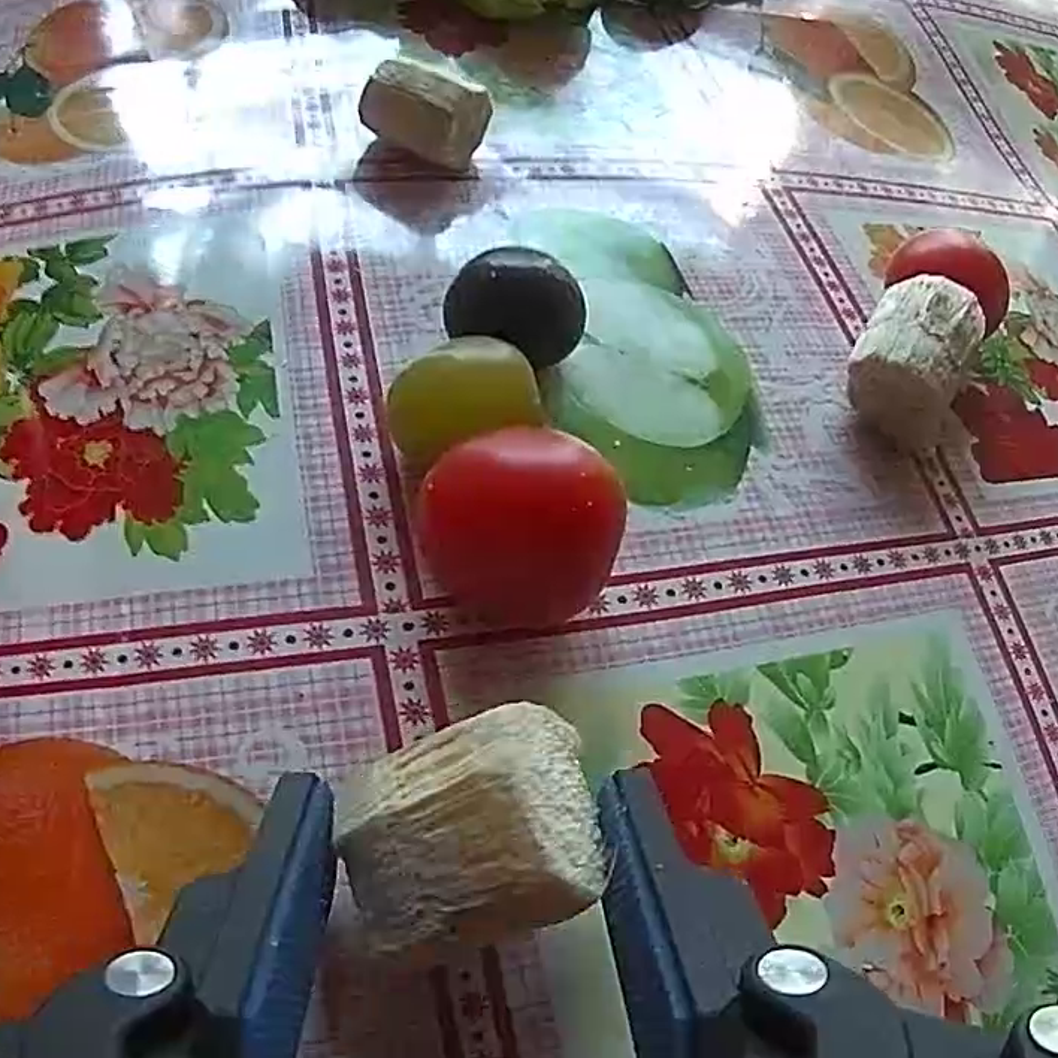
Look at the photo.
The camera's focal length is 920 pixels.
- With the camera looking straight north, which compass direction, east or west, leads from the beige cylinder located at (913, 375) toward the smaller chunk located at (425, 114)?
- West.
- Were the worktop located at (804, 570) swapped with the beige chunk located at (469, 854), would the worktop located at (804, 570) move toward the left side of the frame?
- Yes.
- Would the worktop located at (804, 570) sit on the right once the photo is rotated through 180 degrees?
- No.
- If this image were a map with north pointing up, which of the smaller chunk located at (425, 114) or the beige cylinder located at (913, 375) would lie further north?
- The smaller chunk.
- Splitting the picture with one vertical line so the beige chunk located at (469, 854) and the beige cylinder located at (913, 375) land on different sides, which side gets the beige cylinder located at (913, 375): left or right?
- Right.
